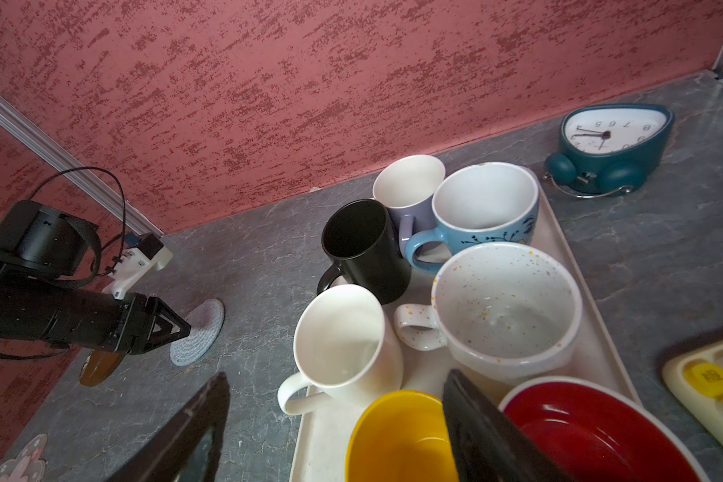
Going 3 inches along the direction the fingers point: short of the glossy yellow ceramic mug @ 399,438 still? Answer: no
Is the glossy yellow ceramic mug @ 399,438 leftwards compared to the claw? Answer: no
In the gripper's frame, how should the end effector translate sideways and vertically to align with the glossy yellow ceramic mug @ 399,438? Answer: right 2.1 inches, down 5.5 inches
